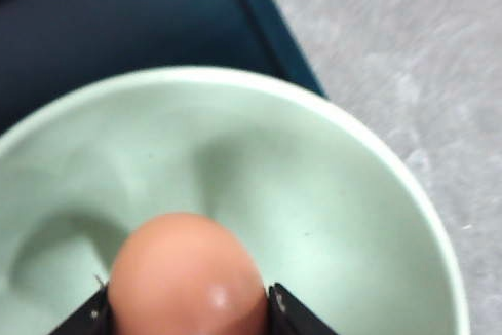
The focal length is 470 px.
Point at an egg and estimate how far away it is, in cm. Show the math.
Location: (189, 306)
Edges: (113, 324), (267, 309)
Span in pixels = sqrt((267 - 113)^2 + (324 - 309)^2) = 155 px
Physical span ≈ 3.7 cm
Depth = focal length * physical span / span in pixels = 470 * 3.7 / 155 = 11.2 cm
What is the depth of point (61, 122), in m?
0.112
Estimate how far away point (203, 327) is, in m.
0.102
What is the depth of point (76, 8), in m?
0.163
